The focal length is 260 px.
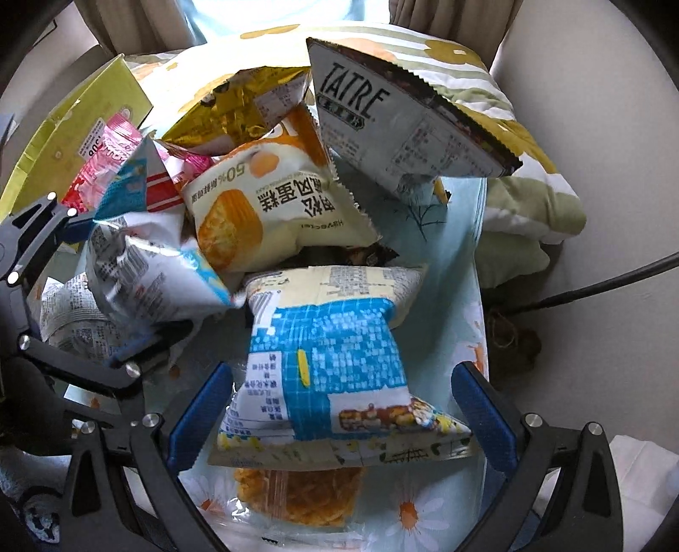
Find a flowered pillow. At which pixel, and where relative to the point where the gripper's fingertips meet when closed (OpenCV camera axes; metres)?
[509,127], offset (0.390, -0.410, 0.287)

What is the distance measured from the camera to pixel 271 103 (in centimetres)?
12.1

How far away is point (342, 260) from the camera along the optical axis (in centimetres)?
16.4

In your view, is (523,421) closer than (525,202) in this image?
Yes

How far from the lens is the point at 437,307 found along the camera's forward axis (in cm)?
15.9

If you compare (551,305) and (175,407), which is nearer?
(175,407)

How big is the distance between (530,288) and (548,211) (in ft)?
1.014

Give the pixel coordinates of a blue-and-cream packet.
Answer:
(331, 352)

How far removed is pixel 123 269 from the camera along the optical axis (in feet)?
0.282

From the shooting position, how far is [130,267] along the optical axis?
0.087 m

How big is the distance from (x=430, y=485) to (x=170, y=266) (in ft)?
0.541

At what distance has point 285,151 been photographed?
0.398ft

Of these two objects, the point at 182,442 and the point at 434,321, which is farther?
the point at 434,321

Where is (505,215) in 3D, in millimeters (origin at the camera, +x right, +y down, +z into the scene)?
(282, -127, 365)

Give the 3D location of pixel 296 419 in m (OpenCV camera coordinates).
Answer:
(-0.014, 0.041, 0.076)

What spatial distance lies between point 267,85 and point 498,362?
0.739 metres

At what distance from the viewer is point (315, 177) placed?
0.125 meters

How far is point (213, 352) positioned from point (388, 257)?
13.3cm

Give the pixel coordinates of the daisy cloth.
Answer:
[424,509]

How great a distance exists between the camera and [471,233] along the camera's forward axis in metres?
0.141
